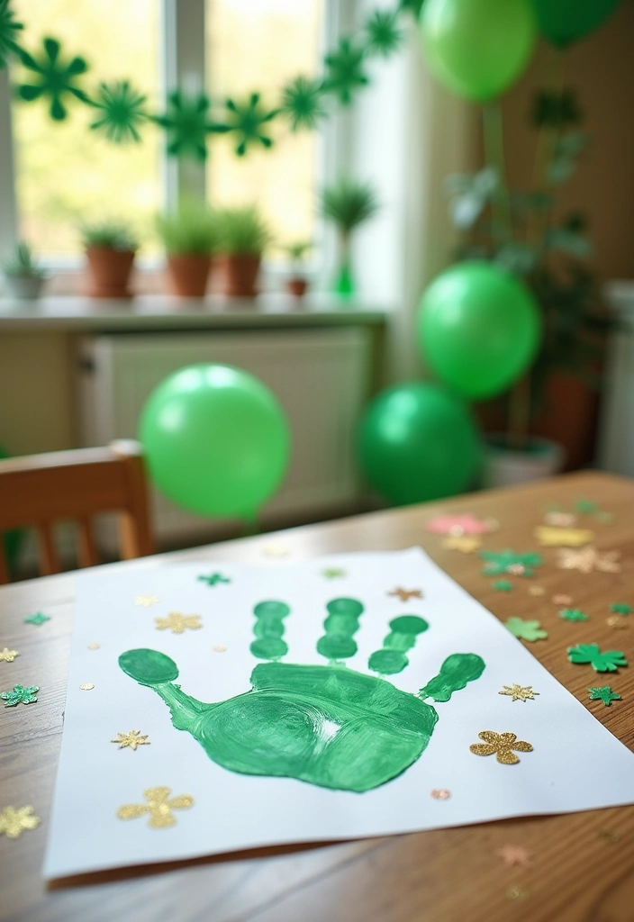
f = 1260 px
farther one between the green balloon at (214,440) and the spot at (451,773):
the green balloon at (214,440)
farther one between the white planter at (520,462) and the spot at (375,570):
the white planter at (520,462)
depth at the potted plant at (553,288):
2.80 m
the spot at (52,389) observed depth:
2.51 m
camera-to-spot at (107,257) distance:
2.47 m
